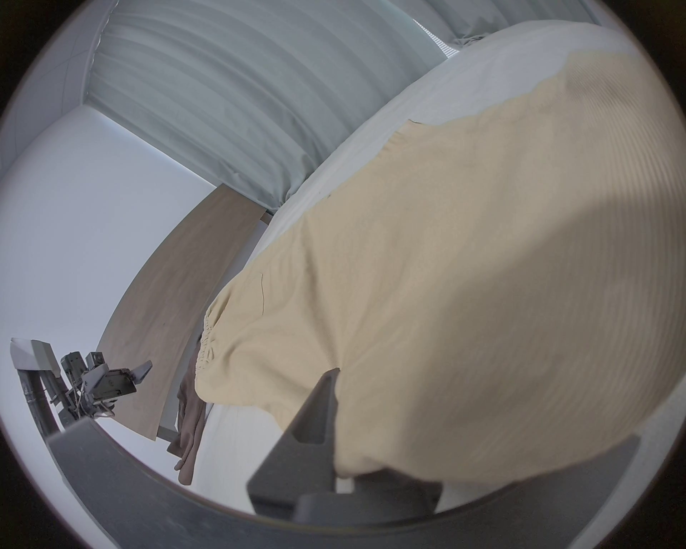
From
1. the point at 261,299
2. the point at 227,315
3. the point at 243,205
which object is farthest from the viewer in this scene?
the point at 243,205

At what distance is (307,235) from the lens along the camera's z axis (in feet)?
0.77

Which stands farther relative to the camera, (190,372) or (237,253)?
(237,253)

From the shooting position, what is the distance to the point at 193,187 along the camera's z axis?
1009 mm

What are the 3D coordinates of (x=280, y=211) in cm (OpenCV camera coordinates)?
(-36.7, -37.7, 103.6)

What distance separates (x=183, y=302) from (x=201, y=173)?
930 millimetres

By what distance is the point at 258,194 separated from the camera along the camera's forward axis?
3.902ft

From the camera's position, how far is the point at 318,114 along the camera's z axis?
2.580ft

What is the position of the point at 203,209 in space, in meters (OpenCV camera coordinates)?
(-0.868, -0.412, 0.958)

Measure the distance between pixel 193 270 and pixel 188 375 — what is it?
0.67m

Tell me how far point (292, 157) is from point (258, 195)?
1.290 feet

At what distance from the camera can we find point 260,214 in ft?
3.98

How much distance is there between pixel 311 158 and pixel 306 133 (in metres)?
0.15

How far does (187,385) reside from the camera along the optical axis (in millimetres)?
329

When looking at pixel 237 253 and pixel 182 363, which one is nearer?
pixel 182 363

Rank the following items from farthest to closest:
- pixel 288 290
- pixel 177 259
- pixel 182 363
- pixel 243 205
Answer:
pixel 243 205, pixel 177 259, pixel 182 363, pixel 288 290

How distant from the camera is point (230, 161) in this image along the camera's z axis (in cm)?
99.8

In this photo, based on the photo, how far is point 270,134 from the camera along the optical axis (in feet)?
2.82

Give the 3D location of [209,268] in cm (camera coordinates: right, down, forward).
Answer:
(-71.6, -3.7, 87.0)

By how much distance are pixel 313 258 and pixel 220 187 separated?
1.35m

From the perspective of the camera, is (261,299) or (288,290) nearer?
(288,290)

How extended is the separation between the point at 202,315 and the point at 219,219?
607mm

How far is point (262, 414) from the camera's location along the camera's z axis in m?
0.14
